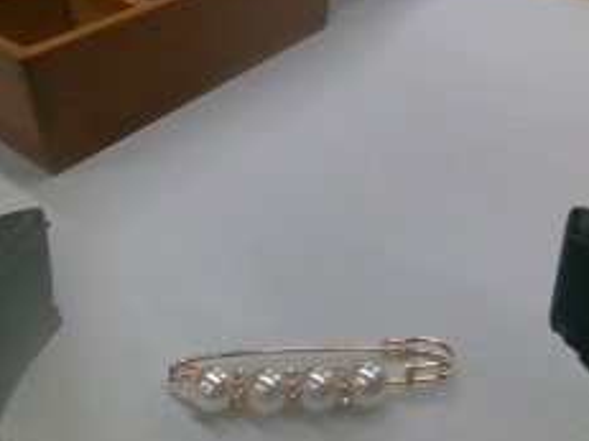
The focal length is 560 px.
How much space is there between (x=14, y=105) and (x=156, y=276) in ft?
0.30

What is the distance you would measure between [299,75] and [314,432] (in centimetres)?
18.9

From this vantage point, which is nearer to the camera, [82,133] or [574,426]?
[574,426]

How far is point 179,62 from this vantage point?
241 millimetres

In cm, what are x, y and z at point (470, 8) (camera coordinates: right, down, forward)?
(11.0, -13.4, 35.3)

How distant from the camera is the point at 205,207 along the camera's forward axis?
20.3 cm

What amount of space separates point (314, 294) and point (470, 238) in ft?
0.20

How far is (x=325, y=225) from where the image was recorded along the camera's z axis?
0.20 m

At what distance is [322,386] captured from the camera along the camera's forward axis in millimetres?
146

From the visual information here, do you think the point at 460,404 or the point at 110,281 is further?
the point at 110,281

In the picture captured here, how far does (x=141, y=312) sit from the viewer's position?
16.6cm

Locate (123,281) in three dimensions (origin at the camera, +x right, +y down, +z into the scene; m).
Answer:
(-0.055, 0.020, 0.175)

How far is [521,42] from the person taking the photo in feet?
1.04

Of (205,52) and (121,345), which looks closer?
(121,345)

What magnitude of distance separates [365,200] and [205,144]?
0.07 m

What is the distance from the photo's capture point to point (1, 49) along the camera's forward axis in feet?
0.60

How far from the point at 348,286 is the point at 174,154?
0.10m

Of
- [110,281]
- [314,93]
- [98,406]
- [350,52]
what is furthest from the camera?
[350,52]

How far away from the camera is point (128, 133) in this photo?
23.4cm

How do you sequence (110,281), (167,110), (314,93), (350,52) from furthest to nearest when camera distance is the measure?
1. (350,52)
2. (314,93)
3. (167,110)
4. (110,281)

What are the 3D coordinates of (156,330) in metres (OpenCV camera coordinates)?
(-0.041, 0.032, 0.161)

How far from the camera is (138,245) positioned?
0.612ft

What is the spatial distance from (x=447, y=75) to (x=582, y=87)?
0.212ft
